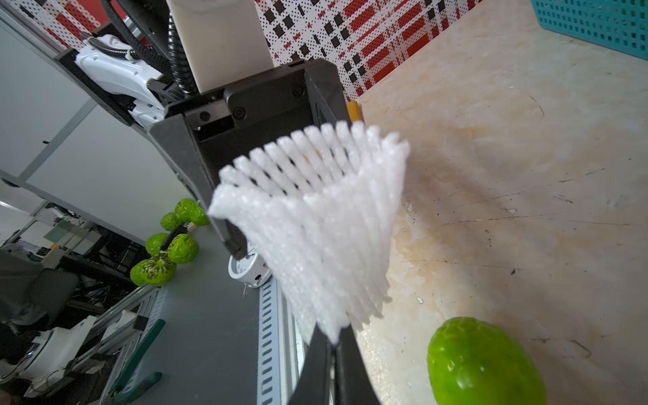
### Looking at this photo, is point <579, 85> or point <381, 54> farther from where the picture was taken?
Ranking point <579, 85> and point <381, 54> by depth, the farther comes out as point <381, 54>.

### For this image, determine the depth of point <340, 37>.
Looking through the camera, point <340, 37> is about 60.8 centimeters away.

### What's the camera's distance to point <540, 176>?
The distance from the camera to point <540, 176> is 26.5 centimeters.

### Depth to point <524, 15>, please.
From where the picture was taken, point <524, 15> is about 44.6 centimeters away.

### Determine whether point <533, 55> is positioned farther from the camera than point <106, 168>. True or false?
false

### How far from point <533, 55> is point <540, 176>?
The segment joining point <540, 176> and point <533, 55> has a length of 24.5 centimeters.

